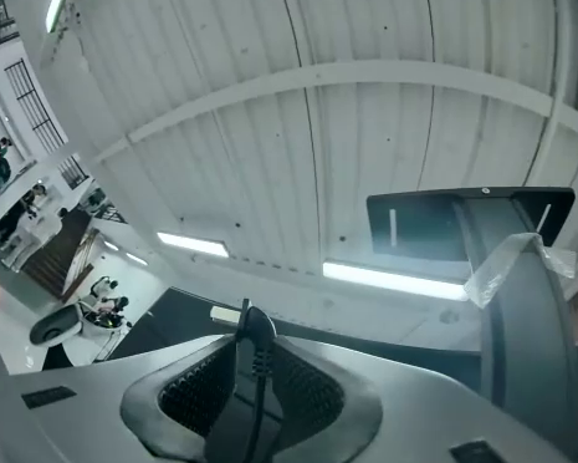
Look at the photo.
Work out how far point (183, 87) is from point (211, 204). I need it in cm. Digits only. 123.0
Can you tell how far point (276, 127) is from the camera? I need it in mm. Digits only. 1240
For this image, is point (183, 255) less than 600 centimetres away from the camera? Yes
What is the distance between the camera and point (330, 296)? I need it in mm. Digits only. 2538
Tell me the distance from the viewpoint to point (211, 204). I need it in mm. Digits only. 2033
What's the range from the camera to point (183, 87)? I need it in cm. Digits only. 115.6
